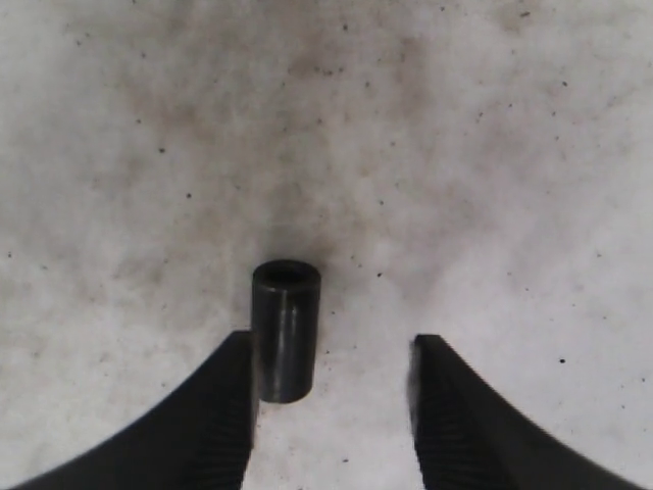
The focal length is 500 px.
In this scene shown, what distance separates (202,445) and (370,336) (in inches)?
3.29

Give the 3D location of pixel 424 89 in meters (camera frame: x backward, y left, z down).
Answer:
(-0.123, -0.024, -0.033)

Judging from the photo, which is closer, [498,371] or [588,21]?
[588,21]

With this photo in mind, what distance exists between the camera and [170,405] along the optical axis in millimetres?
82

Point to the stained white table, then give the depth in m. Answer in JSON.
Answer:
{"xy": [491, 153], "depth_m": 0.132}

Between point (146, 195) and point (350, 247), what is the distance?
0.176ft

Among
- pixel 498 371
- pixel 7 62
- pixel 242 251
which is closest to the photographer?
pixel 7 62

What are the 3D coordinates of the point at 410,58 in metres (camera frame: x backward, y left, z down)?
(-0.120, -0.020, -0.039)

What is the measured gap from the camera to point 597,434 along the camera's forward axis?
17.6 centimetres

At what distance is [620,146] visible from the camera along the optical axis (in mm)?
136

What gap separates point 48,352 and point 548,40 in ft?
0.49

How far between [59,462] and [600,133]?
17.9 centimetres

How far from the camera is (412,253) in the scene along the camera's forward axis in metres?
0.14

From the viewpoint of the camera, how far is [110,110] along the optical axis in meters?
0.12

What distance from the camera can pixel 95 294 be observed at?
131mm

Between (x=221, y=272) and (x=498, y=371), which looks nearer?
(x=221, y=272)

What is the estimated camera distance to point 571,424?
0.566 feet

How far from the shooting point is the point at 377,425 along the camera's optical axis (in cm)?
16.2
